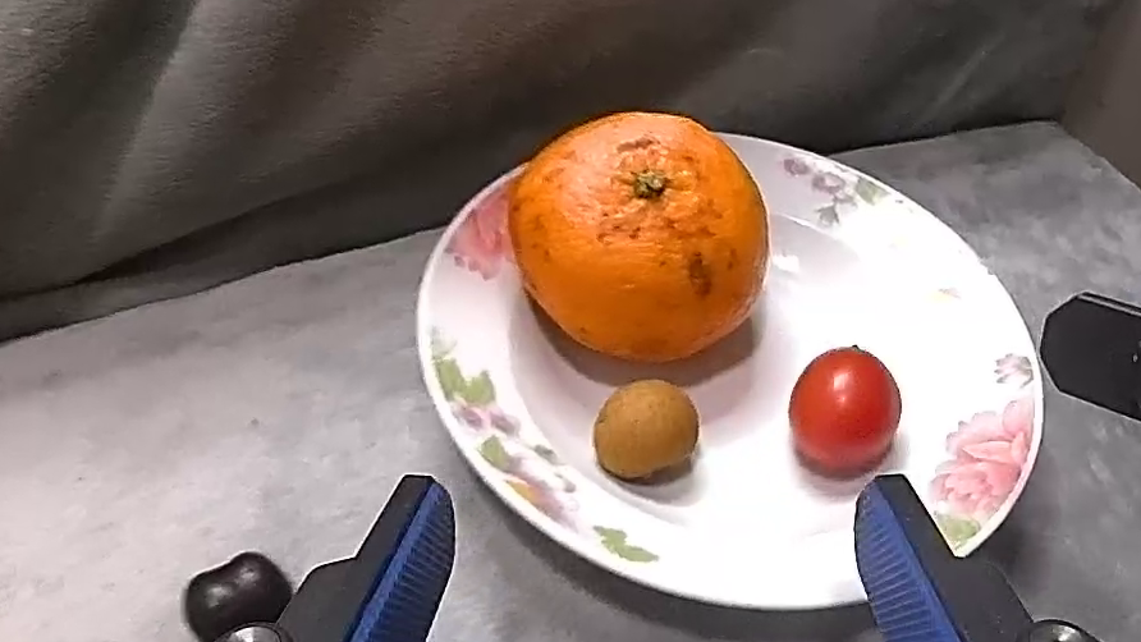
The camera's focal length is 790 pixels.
Question: A crop window starts centred on the image; to bring it closer to the floral white plate near [979, 333], should it slide right or left?
Answer: Right.

Question: Placing cropped thumbnails of the dark cherry near [237, 591] and the red cherry tomato near [844, 409] side by side in their original left-to-right order, which would be at the left end, the dark cherry near [237, 591] or the red cherry tomato near [844, 409]?
Answer: The dark cherry.

Question: If a person has spotted the dark cherry near [237, 591], is looking leftward in the picture the right advice for finding the red cherry tomato near [844, 409]?
Answer: No.

Question: Which way must the camera pan, left or right, for the floral white plate near [979, 333] to arrive at the middle of the frame?
Answer: Right.

Question: If you index the photo as a matrix with rows counted from the top, does the brown longan sit in a later row than the dark cherry near [237, 591]?
Answer: No.

